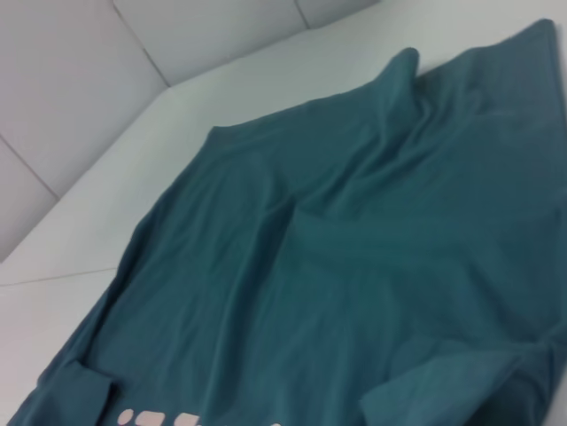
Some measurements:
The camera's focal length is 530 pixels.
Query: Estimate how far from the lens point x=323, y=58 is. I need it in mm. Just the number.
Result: 839
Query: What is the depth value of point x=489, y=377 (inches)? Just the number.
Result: 11.3
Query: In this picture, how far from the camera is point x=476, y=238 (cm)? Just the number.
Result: 37.3
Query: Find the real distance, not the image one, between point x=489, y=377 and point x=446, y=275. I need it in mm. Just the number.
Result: 86
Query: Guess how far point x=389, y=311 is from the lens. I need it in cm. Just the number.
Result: 36.2
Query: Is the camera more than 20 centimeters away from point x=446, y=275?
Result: Yes
